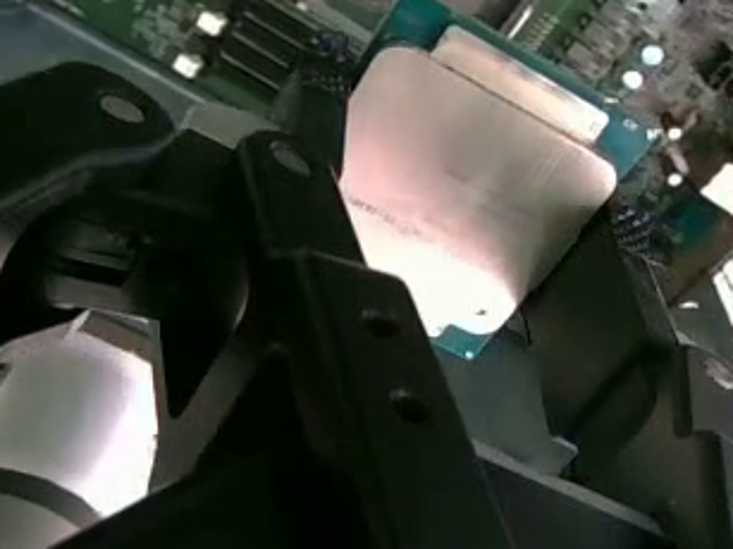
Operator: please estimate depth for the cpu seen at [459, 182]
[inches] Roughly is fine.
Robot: 6
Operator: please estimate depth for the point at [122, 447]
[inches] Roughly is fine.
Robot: 18
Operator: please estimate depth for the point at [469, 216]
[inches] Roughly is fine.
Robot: 6
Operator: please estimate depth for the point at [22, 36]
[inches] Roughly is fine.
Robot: 14
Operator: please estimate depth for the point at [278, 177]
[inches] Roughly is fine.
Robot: 4
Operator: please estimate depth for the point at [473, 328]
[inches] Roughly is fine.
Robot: 6
